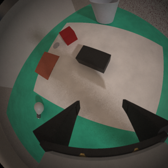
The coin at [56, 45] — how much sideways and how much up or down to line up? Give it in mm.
The planar move that aligns the end effector with the coin at [56, 45] is 138mm to the left and 139mm up.
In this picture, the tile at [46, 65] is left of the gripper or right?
With respect to the fingers, the tile at [46, 65] is located on the left.
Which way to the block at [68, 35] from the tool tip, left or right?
Measured against the claw, the block at [68, 35] lies left.
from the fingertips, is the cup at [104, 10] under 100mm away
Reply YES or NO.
NO
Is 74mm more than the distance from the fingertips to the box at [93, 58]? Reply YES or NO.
NO
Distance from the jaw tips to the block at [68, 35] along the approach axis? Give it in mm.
The forward offset of the block at [68, 35] from the gripper's fingertips along the approach axis is 73mm.
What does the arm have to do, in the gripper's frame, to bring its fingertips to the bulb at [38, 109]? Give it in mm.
Along the gripper's own axes, the bulb at [38, 109] is offset from the fingertips by 160mm to the left, 39mm down and 23mm forward.
